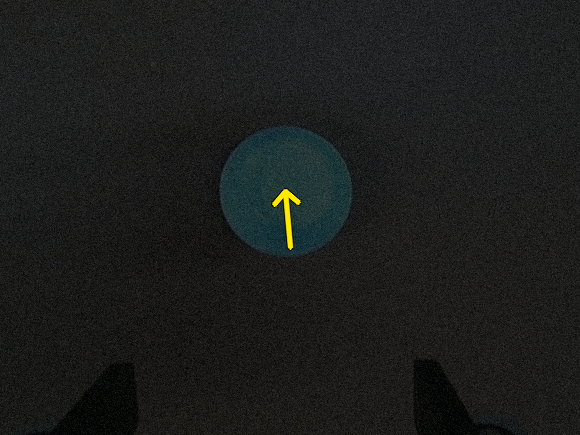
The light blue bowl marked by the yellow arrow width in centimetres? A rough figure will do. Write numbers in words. Thirteen centimetres.
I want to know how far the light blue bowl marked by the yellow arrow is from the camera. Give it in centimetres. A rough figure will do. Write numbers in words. Forty-seven centimetres.
